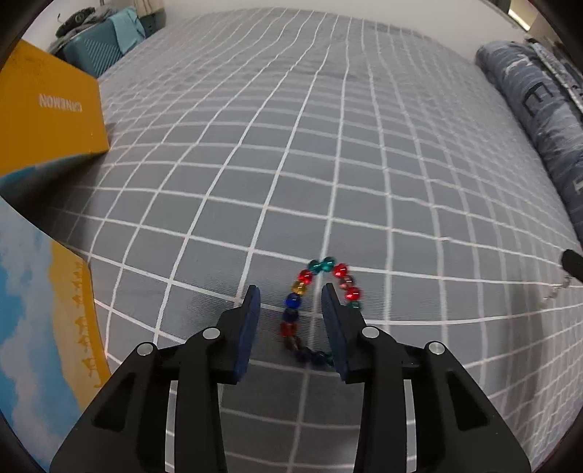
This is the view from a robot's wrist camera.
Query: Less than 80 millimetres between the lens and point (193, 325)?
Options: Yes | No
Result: No
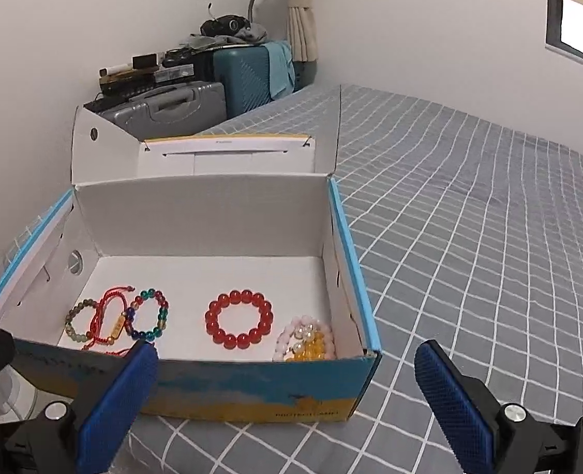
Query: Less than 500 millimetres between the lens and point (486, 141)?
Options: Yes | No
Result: No
